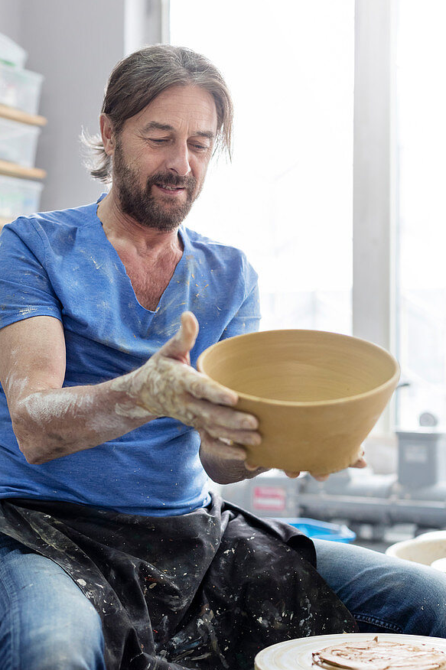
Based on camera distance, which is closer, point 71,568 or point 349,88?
point 71,568

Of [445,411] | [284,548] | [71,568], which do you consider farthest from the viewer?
[445,411]

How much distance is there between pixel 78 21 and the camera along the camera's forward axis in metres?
3.12

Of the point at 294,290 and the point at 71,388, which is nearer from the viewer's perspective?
the point at 71,388

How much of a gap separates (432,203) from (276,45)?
87cm

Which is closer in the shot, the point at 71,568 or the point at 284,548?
the point at 71,568

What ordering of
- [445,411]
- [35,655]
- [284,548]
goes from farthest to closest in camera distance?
[445,411], [284,548], [35,655]

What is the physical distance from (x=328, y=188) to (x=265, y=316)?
541mm

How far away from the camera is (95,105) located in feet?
10.1

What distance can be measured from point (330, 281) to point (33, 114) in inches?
51.1

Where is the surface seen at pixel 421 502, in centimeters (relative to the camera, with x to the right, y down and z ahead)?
(60, 51, 243)

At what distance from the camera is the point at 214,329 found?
1.40 m

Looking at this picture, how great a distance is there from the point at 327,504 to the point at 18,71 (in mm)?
1908

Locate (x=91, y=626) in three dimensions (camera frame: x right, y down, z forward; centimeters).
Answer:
(-16, 35, 96)

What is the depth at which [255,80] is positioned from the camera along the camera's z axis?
3.06m

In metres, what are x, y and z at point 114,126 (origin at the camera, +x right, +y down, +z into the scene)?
(-0.19, -0.37, 1.42)

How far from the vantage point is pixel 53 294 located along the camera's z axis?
4.13 ft

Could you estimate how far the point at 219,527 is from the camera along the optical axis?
132cm

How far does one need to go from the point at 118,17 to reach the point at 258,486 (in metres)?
1.83

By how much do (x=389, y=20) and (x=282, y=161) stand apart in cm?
62

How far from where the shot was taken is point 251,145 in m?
3.07

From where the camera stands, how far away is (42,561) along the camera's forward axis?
3.52 ft

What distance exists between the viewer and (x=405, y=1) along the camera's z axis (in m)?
2.79
